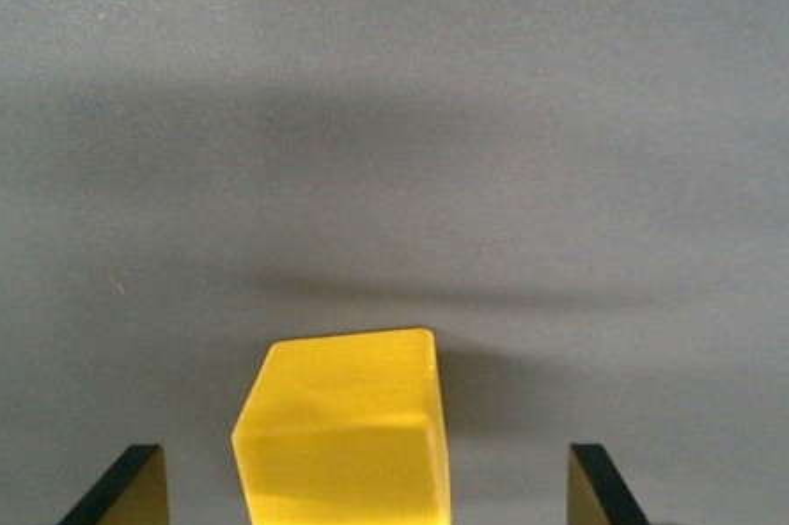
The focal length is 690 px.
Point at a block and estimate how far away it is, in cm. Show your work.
Pixel: (341, 449)
Endpoints: (240, 471), (445, 451)
Size in pixels = sqrt((445 - 240)^2 + (471 - 451)^2) = 206 px
Real size ≈ 4.9 cm
Distance = focal length * real size / size in pixels = 690 * 4.9 / 206 = 16.4 cm
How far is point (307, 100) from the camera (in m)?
0.188
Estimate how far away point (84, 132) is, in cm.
19.2
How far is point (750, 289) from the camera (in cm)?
20.2
